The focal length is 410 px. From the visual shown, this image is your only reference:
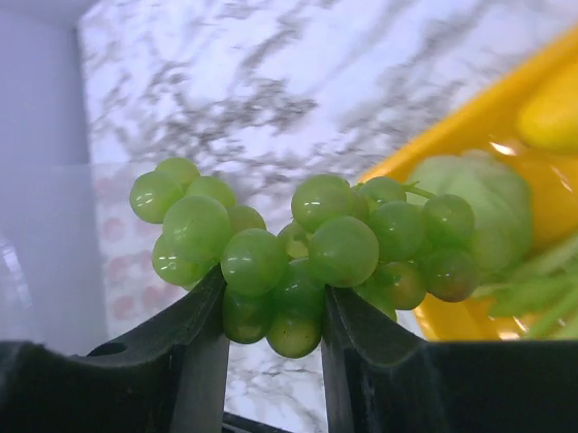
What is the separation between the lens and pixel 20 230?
0.74 metres

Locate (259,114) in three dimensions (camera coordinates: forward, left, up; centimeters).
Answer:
(49.4, 3.6, 12.4)

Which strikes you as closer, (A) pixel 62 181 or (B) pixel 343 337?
(B) pixel 343 337

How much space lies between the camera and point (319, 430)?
1.511 ft

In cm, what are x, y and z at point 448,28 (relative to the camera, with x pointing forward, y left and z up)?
(34.3, -13.7, 16.2)

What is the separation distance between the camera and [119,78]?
0.71 metres

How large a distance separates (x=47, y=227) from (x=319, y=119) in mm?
611

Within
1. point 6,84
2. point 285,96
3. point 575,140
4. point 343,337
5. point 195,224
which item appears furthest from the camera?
point 6,84

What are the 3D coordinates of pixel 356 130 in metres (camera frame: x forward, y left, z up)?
(0.407, -0.068, 0.087)

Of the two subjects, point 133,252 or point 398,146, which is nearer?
point 398,146

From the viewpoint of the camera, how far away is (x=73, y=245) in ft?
2.64

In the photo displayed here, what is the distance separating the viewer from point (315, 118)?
44.0 cm

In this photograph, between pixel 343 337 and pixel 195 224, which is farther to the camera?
pixel 195 224

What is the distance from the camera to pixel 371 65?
393 mm

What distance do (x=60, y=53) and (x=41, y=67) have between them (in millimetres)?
53

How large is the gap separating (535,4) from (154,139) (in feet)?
1.75

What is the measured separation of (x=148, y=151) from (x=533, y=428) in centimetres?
68.9

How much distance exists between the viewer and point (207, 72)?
21.76 inches

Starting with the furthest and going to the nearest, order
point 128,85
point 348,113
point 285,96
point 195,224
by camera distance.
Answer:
point 128,85
point 285,96
point 348,113
point 195,224

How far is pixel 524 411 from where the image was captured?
3.0 centimetres

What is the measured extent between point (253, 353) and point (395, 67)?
379 mm

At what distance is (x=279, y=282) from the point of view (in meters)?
0.12

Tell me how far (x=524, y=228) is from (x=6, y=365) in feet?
0.95
